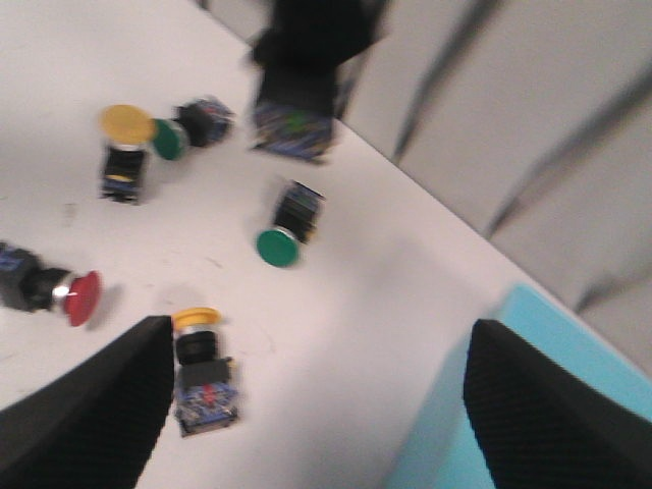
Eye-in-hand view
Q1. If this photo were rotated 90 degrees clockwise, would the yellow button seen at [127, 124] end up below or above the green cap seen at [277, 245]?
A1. Above.

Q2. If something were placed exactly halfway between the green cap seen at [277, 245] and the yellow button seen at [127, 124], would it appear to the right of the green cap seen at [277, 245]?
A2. No.

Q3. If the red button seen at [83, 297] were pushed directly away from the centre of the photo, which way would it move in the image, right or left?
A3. Left.

